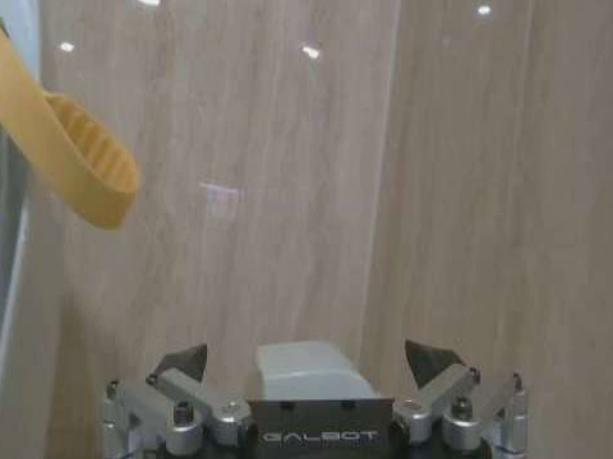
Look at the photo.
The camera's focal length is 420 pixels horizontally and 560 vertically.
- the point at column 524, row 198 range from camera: 0.312 meters
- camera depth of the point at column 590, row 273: 0.252 meters
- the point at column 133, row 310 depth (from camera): 0.485 meters
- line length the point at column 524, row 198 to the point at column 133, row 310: 0.416 meters
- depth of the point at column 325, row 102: 0.523 meters
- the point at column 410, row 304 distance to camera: 0.452 meters
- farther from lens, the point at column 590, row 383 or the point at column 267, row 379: the point at column 267, row 379
